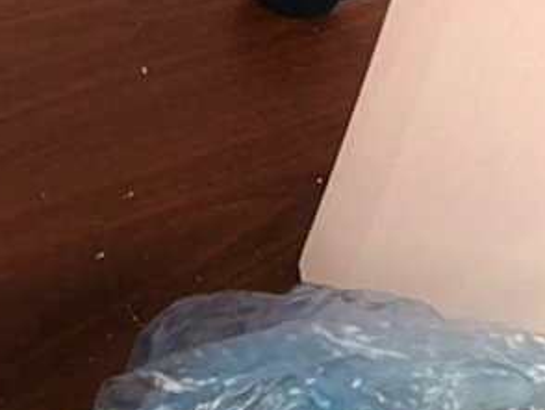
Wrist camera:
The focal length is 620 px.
- Please tell me the depth of the point at (75, 405) as seen from the camera.
- 0.307 m
- I want to know how far the point at (121, 138) is from the camera.
- 0.413 m
- Depth of the point at (434, 93) from the viewer?
- 0.205 m
- Where along the depth axis is the point at (73, 262), counting from the camera?
- 0.353 m
- The point at (267, 32) and the point at (240, 230): which is further from the camera?
- The point at (267, 32)
- Give the depth of the point at (360, 41) relative to the camera.
- 0.537 m
